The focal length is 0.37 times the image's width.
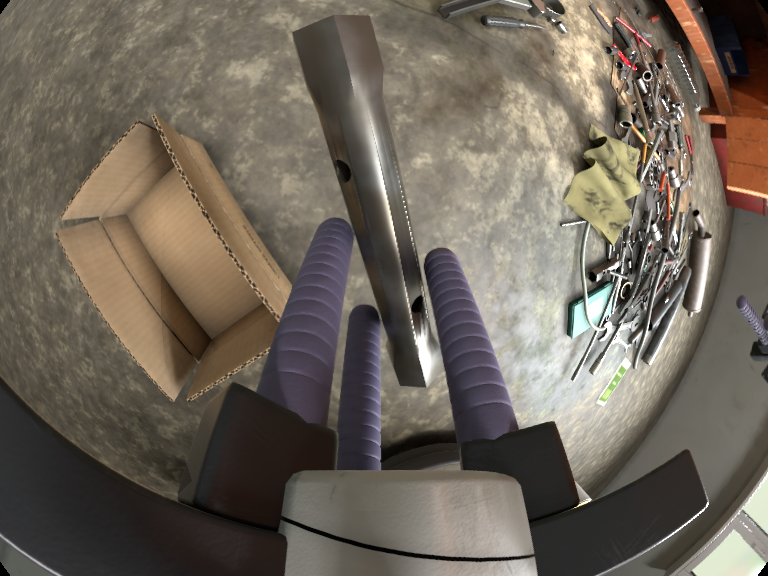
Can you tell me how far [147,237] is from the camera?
259 mm

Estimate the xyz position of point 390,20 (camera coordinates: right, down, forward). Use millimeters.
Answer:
(8, -338, 247)

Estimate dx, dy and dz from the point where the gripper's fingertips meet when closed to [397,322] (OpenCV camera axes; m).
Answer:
(0.008, 0.026, -0.011)

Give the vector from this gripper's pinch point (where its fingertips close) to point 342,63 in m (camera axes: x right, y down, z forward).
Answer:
(-0.010, -0.056, -0.076)

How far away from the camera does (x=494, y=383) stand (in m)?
0.070

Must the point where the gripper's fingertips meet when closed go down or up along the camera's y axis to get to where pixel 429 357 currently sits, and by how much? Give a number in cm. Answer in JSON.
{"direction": "down", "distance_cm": 4.7}

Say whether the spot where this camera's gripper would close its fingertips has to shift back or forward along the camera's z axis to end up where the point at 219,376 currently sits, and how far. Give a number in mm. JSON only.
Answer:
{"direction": "forward", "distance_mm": 75}

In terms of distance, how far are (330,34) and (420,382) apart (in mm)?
163

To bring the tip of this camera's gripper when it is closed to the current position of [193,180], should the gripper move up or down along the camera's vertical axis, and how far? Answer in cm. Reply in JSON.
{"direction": "up", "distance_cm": 7.1}

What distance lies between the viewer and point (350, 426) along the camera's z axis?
0.307 feet

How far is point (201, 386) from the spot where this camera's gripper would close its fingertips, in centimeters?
21.1

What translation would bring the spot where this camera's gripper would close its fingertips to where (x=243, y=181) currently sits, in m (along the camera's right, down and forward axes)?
(-0.156, -0.109, 0.137)

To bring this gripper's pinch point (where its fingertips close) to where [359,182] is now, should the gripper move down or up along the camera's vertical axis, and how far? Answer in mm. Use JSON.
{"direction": "up", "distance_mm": 25}

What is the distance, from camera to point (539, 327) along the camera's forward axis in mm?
450

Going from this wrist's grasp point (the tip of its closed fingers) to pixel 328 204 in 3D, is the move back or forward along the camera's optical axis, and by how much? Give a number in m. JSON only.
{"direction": "forward", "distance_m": 0.169}

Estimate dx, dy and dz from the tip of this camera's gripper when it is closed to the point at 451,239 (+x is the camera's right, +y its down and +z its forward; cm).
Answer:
(8.9, -5.2, 21.8)

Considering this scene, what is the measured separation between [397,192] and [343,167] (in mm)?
24

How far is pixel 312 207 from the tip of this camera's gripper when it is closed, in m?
0.200

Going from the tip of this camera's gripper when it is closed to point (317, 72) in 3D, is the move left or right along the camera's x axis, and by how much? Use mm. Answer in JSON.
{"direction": "left", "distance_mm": 19}

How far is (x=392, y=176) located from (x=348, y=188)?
0.016 metres
